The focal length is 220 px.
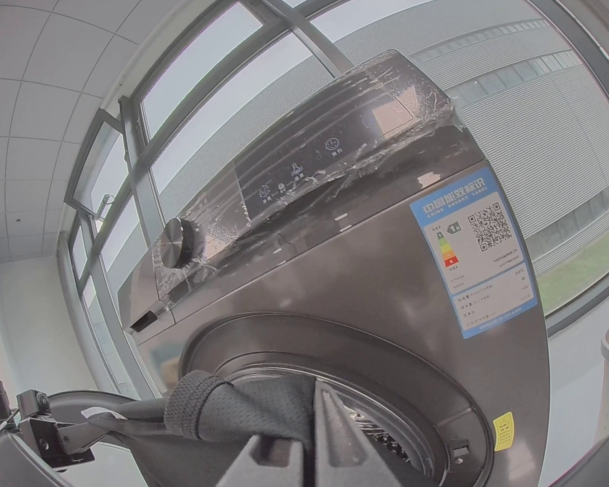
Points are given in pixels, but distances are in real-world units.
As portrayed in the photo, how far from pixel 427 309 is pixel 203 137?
1527 millimetres

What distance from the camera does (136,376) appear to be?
1.652m

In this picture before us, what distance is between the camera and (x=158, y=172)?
1.441 m

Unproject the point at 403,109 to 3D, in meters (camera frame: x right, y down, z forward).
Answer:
(0.069, -0.097, 0.135)

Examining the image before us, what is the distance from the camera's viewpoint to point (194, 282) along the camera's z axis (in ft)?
0.748

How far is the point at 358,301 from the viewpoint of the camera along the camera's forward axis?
0.163 meters

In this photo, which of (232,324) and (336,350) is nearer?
(336,350)

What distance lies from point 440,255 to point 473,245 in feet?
0.084

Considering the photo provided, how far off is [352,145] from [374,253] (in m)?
0.081

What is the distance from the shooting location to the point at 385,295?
6.09 inches

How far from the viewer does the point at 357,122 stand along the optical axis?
15.1 centimetres

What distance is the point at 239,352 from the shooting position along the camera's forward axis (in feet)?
0.756

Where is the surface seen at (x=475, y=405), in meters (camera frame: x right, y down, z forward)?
(0.151, 0.136, 0.124)

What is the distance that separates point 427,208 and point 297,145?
0.112 metres

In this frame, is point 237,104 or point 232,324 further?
point 237,104

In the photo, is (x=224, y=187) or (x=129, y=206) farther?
(x=129, y=206)

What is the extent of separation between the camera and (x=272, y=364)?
0.211 meters

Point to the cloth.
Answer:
(237,406)
